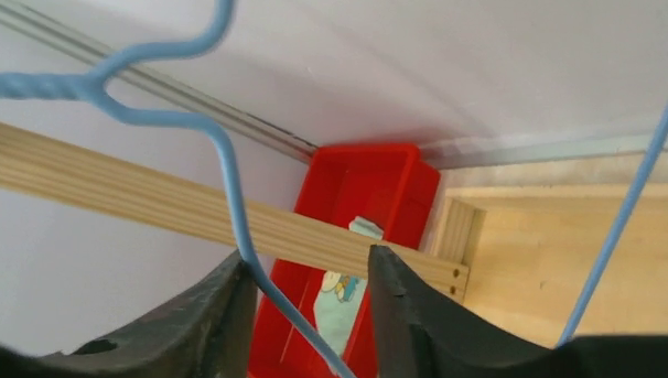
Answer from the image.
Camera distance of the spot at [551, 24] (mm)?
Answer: about 417 millimeters
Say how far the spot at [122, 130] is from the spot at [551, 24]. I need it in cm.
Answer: about 63.8 centimeters
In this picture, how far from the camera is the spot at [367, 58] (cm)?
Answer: about 57.1 centimeters
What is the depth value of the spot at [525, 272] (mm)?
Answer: about 552 millimeters
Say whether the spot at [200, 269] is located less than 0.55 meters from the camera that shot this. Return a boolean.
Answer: false
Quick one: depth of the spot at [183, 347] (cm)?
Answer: about 7.3 centimeters
